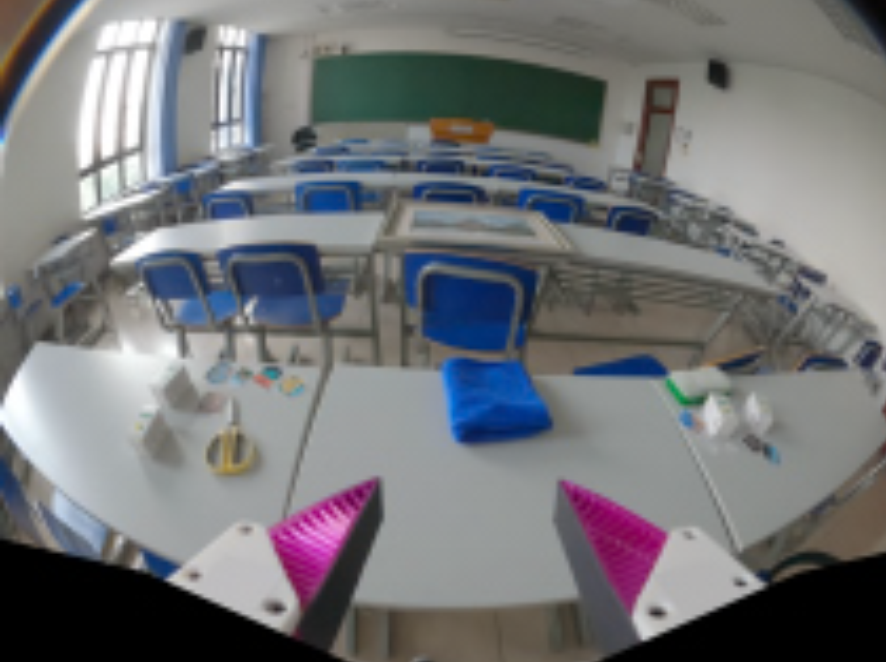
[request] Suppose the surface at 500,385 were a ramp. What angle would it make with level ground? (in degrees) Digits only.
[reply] 6
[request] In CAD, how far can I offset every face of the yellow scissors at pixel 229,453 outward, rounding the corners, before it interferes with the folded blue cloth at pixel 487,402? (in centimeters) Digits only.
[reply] 28.1
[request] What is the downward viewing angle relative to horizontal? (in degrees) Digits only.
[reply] 34
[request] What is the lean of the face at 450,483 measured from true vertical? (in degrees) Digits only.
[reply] 90
